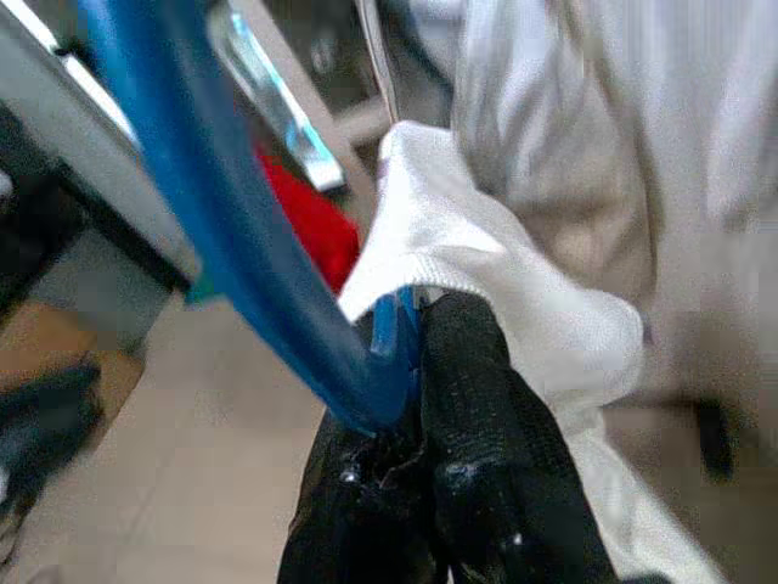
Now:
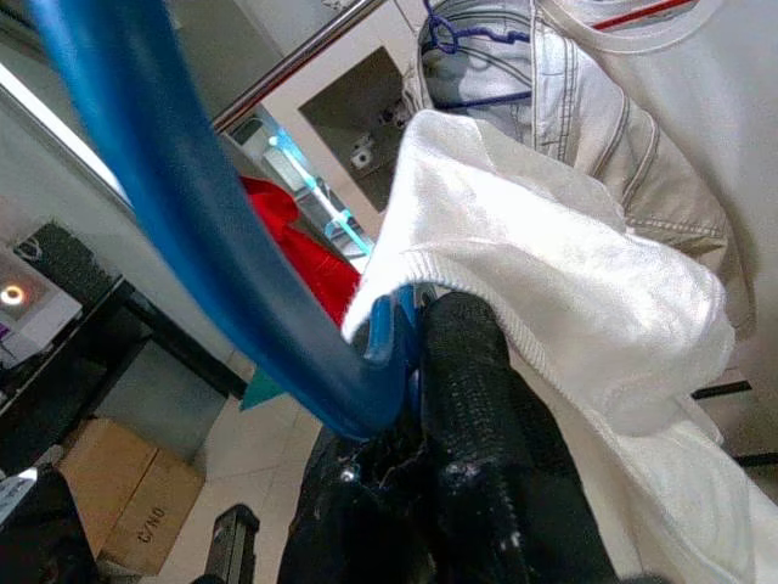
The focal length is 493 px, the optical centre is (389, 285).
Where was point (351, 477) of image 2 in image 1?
on the gripper
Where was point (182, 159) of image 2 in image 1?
on the gripper
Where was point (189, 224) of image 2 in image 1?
on the gripper
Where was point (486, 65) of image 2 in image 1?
out of view
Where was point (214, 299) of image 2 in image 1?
on the gripper
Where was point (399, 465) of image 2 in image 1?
on the gripper
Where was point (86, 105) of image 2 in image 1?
on the gripper
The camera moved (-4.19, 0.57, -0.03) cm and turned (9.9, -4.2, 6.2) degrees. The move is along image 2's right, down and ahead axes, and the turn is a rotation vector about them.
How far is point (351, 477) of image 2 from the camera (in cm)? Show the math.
Match in image 1: it moves with the camera, so can't triangulate
Depth: about 5.9 cm
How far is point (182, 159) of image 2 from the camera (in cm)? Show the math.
Match in image 1: it moves with the camera, so can't triangulate
Depth: about 4.2 cm
